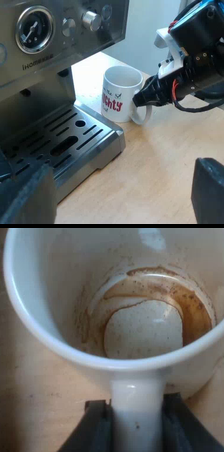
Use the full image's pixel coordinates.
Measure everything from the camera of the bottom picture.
> Distance from camera to the mug seen at <134, 272>: does it exceed 38 cm?
no
> Distance from camera to the spot at pixel <107, 340>: does it exceed 40 cm?
no
> Distance from camera to the spot at pixel <215, 316>: does it exceed 8.9 cm?
yes
> Distance from camera to the spot at pixel <190, 254>: does it exceed 20 cm?
no
> Distance from camera to the spot at pixel <117, 253>: does it exceed 30 cm?
no
